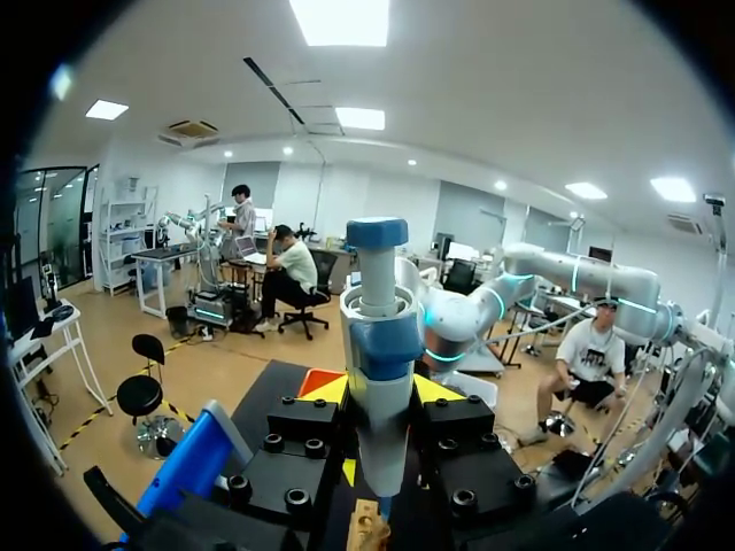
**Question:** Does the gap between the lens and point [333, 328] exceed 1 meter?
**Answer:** Yes

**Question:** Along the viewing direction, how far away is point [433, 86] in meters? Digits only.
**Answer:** 1.61

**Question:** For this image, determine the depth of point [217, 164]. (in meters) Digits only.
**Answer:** 4.64

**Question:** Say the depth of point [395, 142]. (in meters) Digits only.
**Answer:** 3.27

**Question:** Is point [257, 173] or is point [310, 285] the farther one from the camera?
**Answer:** point [257, 173]

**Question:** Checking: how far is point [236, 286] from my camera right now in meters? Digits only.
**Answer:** 2.53

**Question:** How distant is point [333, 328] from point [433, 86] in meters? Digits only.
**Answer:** 2.81

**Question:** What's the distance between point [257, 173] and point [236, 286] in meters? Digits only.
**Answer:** 3.81

